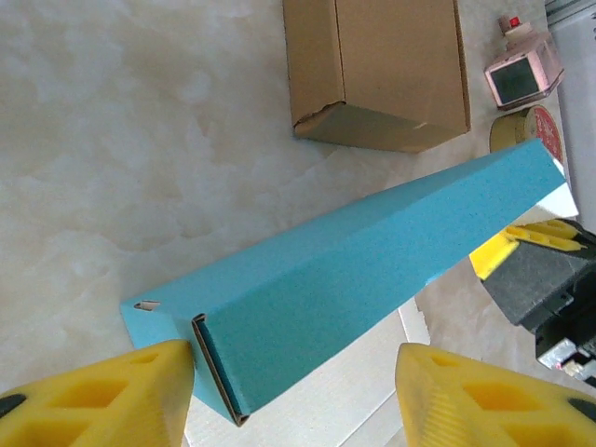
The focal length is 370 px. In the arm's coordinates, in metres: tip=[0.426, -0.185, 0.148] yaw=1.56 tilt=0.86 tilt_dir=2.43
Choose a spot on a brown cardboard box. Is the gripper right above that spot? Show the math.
Brown cardboard box: at (377, 65)
Where the gripper would land: (294, 360)
Error right in the image ≈ 0.119 m
Error up in the image ≈ 0.166 m
Image right, in the arm's axes = (cos(yaw), sin(yaw)) = (cos(1.56), sin(1.56)) = (0.011, 1.000)
Image up, in the arm's axes = (-sin(yaw), cos(yaw)) = (-1.000, 0.011)
Move = error right · image right + error up · image up = 0.119 · (0.011, 1.000) + 0.166 · (-1.000, 0.011) = (-0.165, 0.121) m
Target = tip + move = (0.426, -0.185) + (-0.165, 0.121) = (0.261, -0.064) m
Length of the move = √((-0.165)² + 0.121²) = 0.205 m
Lined up (within 0.02 m)? 0.205 ≥ 0.02, so no
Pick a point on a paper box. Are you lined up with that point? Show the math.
Paper box: at (267, 312)
Where the gripper would land: (294, 360)
Error right in the image ≈ -0.011 m
Error up in the image ≈ 0.013 m
Image right, in the arm's axes = (cos(yaw), sin(yaw)) = (cos(1.56), sin(1.56)) = (0.011, 1.000)
Image up, in the arm's axes = (-sin(yaw), cos(yaw)) = (-1.000, 0.011)
Move = error right · image right + error up · image up = -0.011 · (0.011, 1.000) + 0.013 · (-1.000, 0.011) = (-0.013, -0.011) m
Target = tip + move = (0.426, -0.185) + (-0.013, -0.011) = (0.413, -0.196) m
Length of the move = √((-0.013)² + (-0.011)²) = 0.017 m
Lined up (within 0.02 m)? 0.017 < 0.02, so yes
